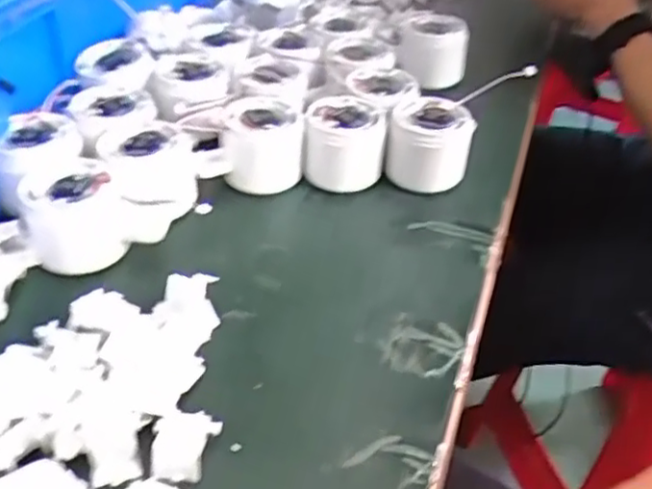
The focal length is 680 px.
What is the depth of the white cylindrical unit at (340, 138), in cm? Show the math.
Edges: (345, 95), (345, 193)
True size ≈ 7.3 cm
Size in the image = 193 - 95 = 98 px
Depth = focal length · true size / size in the image = 680 · 7.3 / 98 = 50.7 cm
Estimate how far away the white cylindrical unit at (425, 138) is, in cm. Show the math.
Edges: (431, 96), (431, 193)
True size ≈ 7.3 cm
Size in the image = 193 - 96 = 97 px
Depth = focal length · true size / size in the image = 680 · 7.3 / 97 = 51.2 cm
